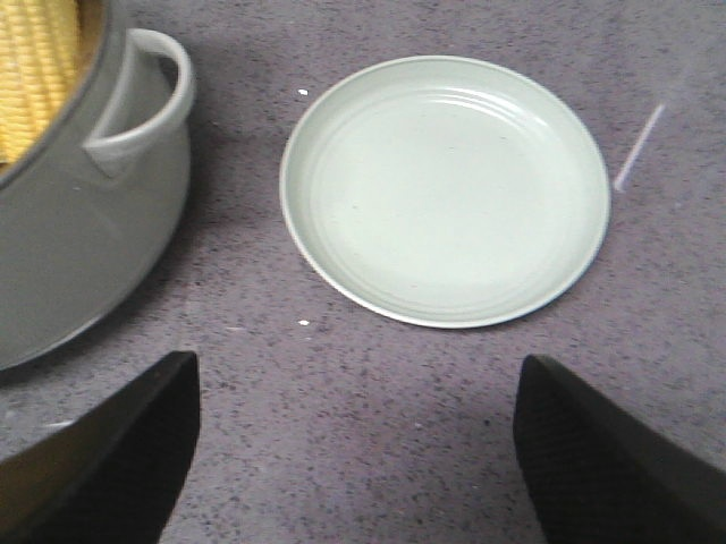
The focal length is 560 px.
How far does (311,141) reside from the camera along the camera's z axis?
1.197 ft

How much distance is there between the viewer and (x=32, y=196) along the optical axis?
0.23 metres

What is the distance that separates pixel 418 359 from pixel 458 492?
71mm

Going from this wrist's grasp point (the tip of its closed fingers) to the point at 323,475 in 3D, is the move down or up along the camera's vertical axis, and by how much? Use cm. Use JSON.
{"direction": "down", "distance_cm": 8.4}

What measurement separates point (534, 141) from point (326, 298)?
170 mm

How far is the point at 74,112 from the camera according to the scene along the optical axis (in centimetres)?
23.9

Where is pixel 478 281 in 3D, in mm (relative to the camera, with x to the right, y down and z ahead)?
(67, 15, 333)

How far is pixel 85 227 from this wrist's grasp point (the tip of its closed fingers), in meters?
0.20

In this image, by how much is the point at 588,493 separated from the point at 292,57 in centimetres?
40.4

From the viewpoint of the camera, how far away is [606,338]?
12.84 inches

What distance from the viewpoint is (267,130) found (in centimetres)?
40.3

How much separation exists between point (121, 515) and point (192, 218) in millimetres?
303

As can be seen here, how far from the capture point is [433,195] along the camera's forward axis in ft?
1.19

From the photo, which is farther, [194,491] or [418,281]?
[418,281]

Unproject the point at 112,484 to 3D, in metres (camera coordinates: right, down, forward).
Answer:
(-0.035, 0.032, 0.081)

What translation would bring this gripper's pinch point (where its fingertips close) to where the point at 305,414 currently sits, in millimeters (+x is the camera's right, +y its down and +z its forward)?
(-32, 57, 191)

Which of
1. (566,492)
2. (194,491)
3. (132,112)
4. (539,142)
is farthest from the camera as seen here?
(539,142)

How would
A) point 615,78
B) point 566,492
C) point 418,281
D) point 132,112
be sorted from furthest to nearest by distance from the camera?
point 615,78 > point 418,281 > point 132,112 > point 566,492

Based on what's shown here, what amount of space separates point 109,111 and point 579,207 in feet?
0.85

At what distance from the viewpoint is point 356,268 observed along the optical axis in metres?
0.34

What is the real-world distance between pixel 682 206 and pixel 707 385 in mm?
116

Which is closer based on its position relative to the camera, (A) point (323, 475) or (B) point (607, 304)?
(A) point (323, 475)

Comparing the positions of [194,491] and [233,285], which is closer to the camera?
[194,491]

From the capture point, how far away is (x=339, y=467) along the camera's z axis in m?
0.30

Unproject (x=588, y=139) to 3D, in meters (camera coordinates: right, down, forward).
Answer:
(0.139, -0.072, 0.354)

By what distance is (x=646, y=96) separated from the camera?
0.41m

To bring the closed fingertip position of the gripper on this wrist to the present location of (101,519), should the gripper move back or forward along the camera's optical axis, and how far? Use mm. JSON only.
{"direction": "back", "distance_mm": 43}
